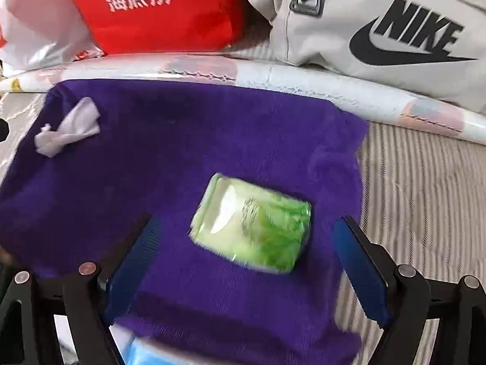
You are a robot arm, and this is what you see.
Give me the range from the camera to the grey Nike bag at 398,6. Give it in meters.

0.169 m

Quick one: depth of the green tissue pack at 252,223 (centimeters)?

16.5 cm

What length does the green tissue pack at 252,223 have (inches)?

3.1 in

